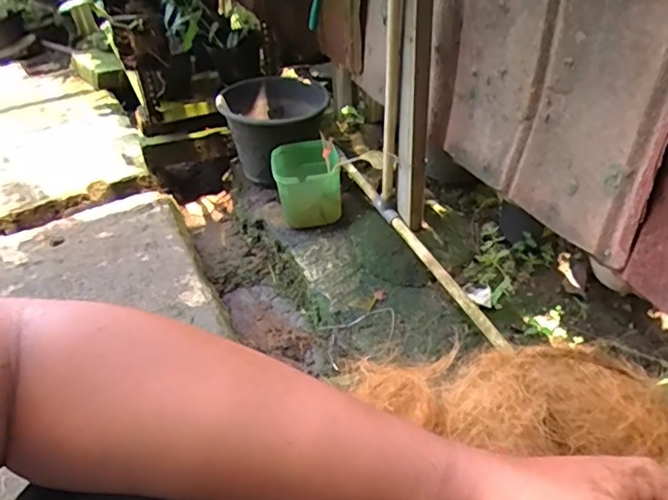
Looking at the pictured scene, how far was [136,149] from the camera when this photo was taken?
1.590 metres

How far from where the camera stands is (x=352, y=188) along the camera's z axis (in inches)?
54.24

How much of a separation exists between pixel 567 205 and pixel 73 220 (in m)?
1.135

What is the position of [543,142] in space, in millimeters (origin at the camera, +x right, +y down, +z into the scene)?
(313, -161, 816)

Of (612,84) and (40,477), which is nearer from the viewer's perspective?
(40,477)

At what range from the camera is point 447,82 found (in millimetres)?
986

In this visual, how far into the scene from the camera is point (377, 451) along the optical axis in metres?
0.271

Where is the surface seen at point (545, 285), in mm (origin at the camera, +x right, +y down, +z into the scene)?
(415, 69, 1073)

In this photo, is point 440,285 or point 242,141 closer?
point 440,285

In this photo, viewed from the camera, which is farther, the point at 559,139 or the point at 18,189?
the point at 18,189

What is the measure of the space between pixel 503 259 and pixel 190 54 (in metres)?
0.936

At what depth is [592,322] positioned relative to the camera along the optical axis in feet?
3.282

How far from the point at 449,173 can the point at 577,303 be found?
413 millimetres

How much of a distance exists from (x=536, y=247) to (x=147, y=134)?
1014mm

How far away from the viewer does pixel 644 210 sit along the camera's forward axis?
2.229 feet

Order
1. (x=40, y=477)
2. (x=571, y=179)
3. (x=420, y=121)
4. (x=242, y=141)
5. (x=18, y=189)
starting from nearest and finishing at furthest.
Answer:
(x=40, y=477), (x=571, y=179), (x=420, y=121), (x=242, y=141), (x=18, y=189)

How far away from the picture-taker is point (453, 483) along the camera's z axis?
266 millimetres

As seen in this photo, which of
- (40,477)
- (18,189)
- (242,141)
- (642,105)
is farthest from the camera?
(18,189)

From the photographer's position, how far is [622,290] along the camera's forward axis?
1044mm

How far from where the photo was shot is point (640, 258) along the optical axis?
709 millimetres

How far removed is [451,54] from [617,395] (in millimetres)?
608

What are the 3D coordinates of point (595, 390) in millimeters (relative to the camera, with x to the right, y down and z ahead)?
(344, 185, 719)

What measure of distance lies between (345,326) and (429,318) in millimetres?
161
